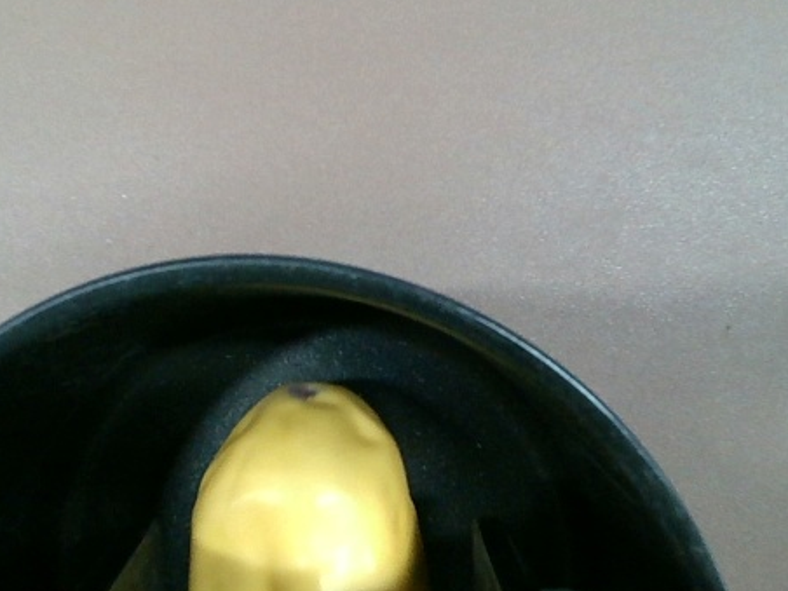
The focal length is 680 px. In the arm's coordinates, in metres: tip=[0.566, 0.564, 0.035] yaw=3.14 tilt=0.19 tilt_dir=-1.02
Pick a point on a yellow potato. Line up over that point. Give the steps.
Yellow potato: pixel (309, 546)
Where the gripper would land: (317, 543)
Gap right in the image ≈ 0.003 m
Gap up in the image ≈ 0.007 m
Image right, in the arm's axes = (cos(yaw), sin(yaw)) = (cos(3.14), sin(3.14)) = (-1.000, 0.002)
Image up, in the arm's axes = (-sin(yaw), cos(yaw)) = (-0.002, -1.000)
Move = gap right × image right + gap up × image up = 0.003 × (-1.000, 0.002) + 0.007 × (-0.002, -1.000) = (-0.003, -0.007) m
Target = tip + move = (0.566, 0.564) + (-0.003, -0.007) = (0.563, 0.557) m
Length of the move = √((-0.003)² + (-0.007)²) = 0.008 m
Lined up before moving (within 0.02 m)? 0.008 < 0.02, so yes
